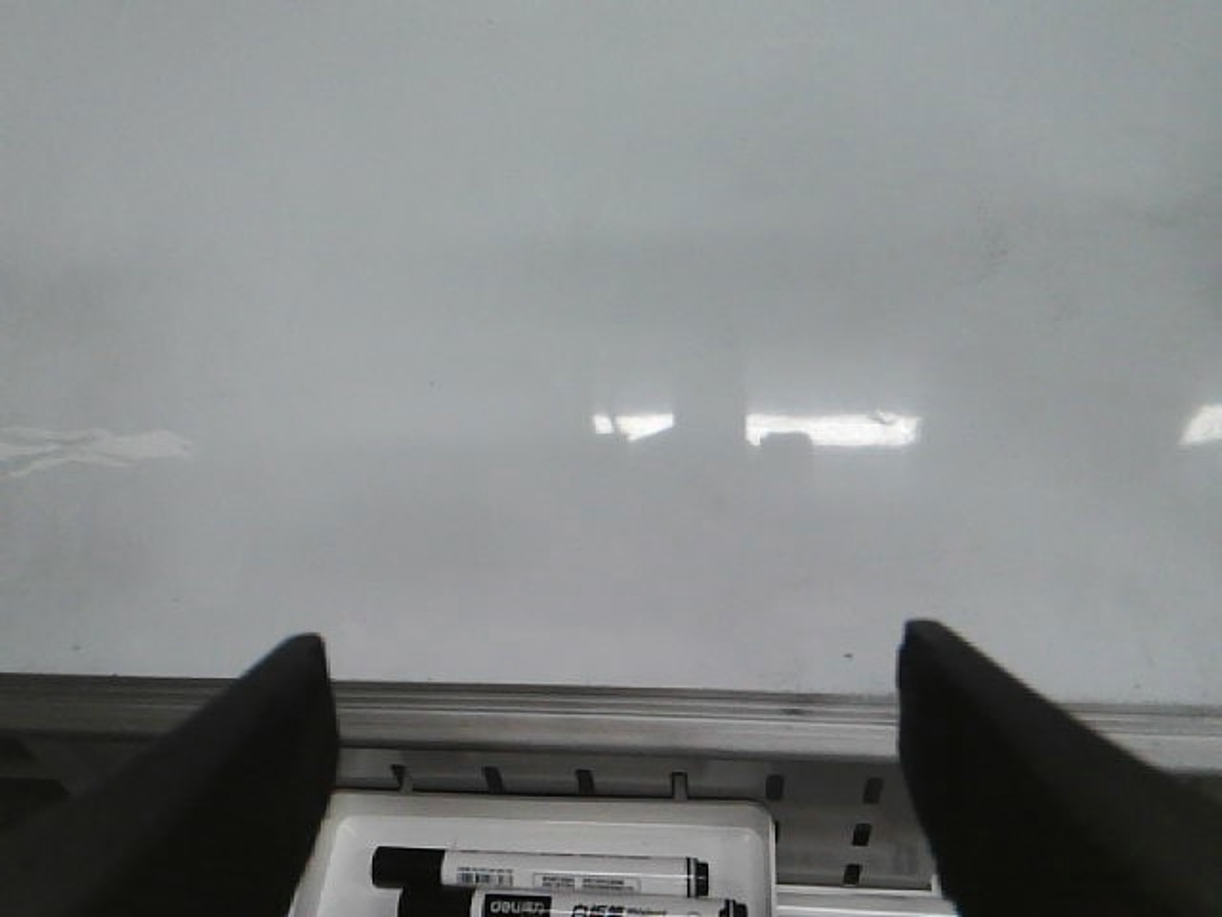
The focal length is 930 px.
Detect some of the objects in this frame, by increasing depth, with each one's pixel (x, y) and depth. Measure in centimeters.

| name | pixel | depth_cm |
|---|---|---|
| white plastic tray | [736, 839] | 39.9 |
| whiteboard marker | [390, 866] | 40.5 |

